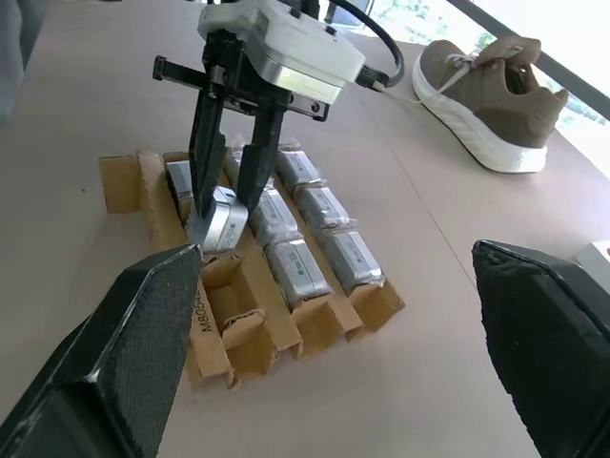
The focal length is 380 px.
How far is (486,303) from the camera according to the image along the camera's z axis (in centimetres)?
8.8

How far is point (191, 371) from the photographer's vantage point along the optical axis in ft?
0.650

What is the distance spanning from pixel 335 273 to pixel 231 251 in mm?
70

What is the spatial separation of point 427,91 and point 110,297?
1.683ft

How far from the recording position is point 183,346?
0.086 meters

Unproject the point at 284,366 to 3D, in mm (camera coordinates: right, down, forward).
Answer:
(-10, 88, 236)

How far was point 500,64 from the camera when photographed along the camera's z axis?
1.490ft

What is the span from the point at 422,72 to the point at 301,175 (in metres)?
0.321

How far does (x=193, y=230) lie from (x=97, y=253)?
0.253ft

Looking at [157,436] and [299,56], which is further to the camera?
[299,56]

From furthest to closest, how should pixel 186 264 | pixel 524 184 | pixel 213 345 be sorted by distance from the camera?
pixel 524 184 → pixel 213 345 → pixel 186 264

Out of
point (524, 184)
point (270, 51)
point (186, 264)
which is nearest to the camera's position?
point (186, 264)

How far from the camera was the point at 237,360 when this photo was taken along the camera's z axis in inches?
8.67

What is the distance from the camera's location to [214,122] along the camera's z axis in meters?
0.216

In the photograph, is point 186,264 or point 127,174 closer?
point 186,264

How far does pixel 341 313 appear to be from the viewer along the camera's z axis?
234mm

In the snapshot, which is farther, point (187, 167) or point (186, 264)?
point (187, 167)

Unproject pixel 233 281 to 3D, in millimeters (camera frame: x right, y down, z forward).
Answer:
(-44, 36, 245)

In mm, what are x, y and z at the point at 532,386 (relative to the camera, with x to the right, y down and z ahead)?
(44, 31, 72)

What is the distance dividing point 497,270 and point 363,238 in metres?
0.254

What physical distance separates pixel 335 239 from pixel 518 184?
32.8 cm

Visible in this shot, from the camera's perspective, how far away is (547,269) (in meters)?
0.073

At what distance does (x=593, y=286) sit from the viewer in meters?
0.068
